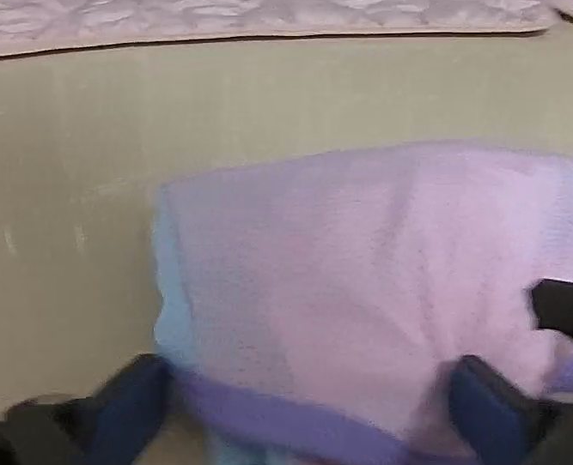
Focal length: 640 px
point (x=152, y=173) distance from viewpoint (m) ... 0.25
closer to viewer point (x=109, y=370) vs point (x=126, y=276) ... point (x=109, y=370)
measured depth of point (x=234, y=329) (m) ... 0.15
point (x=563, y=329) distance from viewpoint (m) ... 0.16
